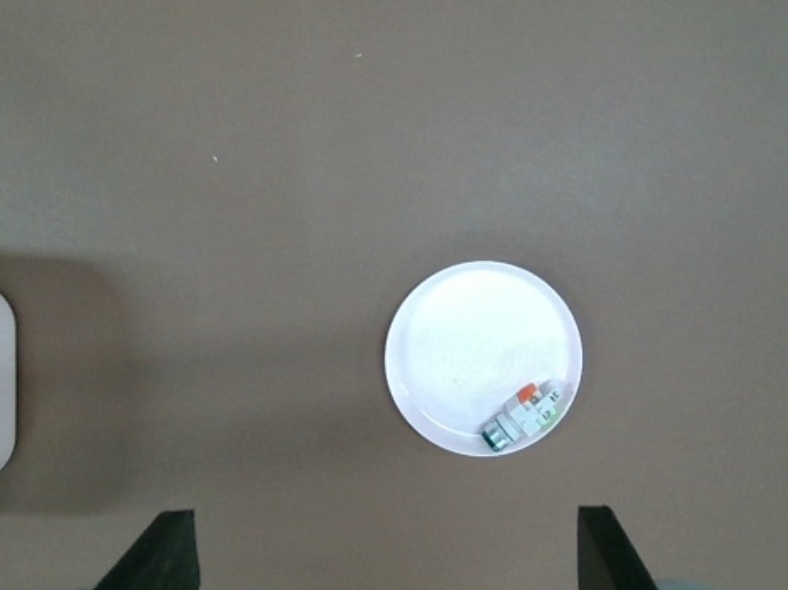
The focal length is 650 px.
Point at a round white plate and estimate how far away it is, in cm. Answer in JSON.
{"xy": [484, 331], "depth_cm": 61.6}
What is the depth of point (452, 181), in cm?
61.0
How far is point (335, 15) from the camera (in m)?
0.602
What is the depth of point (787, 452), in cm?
62.0
